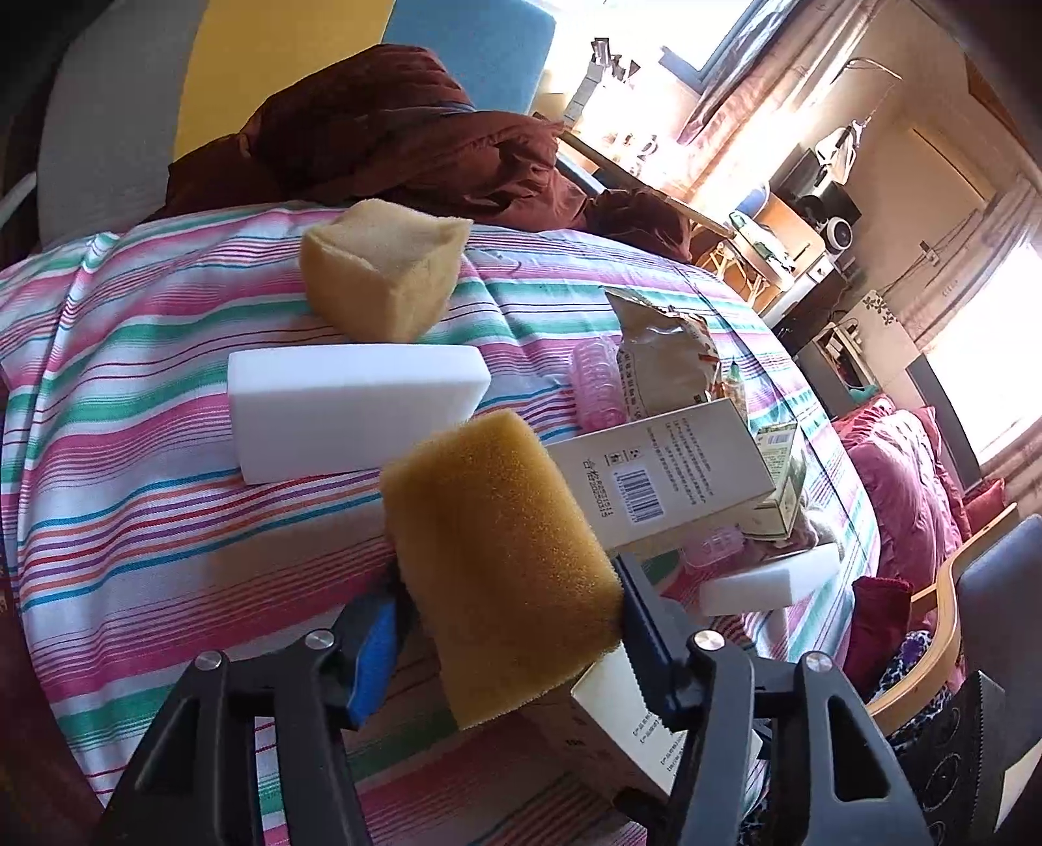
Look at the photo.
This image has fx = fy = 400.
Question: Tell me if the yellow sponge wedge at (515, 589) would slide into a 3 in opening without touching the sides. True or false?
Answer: true

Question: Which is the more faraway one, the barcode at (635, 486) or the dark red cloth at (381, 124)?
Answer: Checking the barcode at (635, 486) against the dark red cloth at (381, 124), the farther from the camera turns out to be the dark red cloth.

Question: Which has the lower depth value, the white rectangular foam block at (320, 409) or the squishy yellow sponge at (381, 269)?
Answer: Of the white rectangular foam block at (320, 409) and the squishy yellow sponge at (381, 269), the camera is closer to the white rectangular foam block.

